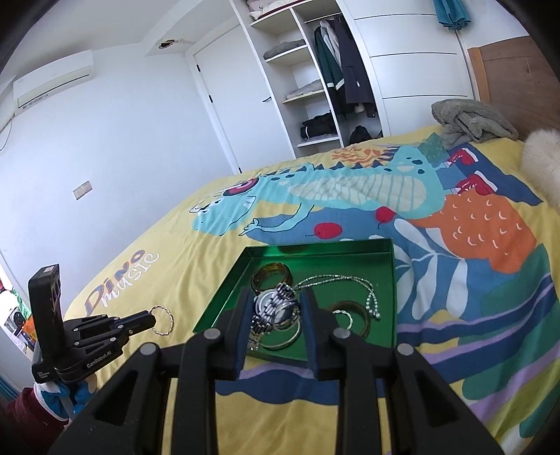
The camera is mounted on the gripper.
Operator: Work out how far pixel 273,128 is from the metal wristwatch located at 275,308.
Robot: 228.7 cm
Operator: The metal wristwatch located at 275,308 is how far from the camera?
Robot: 11.8 cm
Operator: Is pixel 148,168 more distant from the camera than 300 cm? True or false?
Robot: false
